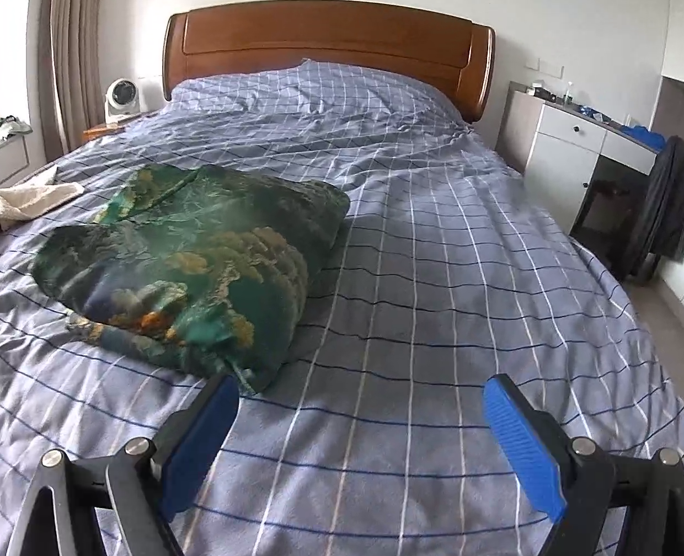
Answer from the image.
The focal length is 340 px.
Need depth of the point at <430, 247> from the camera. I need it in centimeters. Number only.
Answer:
48.9
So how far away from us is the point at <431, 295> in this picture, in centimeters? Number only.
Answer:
39.5
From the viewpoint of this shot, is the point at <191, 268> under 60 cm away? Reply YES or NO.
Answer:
YES
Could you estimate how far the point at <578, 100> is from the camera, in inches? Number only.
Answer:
60.5
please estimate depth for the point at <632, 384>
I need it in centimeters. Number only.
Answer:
28.7
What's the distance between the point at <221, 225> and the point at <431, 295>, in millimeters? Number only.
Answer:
247
